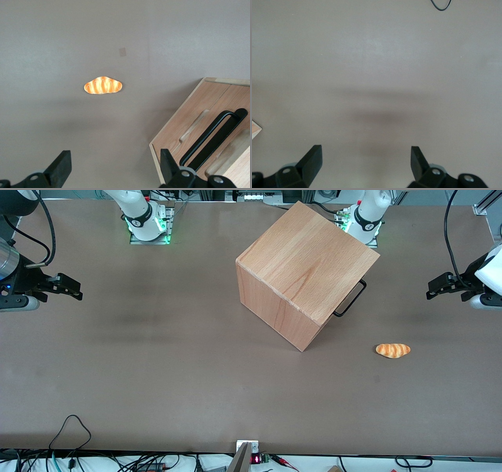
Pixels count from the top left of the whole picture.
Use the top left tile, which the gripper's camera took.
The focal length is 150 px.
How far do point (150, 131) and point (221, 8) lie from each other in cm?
50.4

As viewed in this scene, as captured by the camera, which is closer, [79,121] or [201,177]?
[201,177]

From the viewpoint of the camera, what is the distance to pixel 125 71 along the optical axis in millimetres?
557

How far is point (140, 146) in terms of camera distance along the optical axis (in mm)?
606

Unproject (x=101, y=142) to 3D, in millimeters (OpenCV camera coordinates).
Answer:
(-97, 185, 603)

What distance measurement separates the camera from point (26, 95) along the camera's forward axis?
0.571 m

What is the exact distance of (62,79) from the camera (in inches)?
22.09

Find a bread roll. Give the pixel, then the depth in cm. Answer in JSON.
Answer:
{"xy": [103, 85], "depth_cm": 54.0}

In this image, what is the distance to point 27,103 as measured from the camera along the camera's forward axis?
57.6cm

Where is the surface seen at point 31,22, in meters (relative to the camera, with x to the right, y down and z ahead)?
(-0.331, -0.258, 0.528)

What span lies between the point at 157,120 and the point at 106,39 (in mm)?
355

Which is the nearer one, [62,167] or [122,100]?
[62,167]

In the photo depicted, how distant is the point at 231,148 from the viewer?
0.952 ft

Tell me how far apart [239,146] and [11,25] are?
0.745 m

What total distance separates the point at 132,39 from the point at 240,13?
384mm

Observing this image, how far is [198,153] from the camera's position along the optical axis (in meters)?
0.343

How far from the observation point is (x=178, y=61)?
1.810 feet

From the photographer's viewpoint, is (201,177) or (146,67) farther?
(146,67)
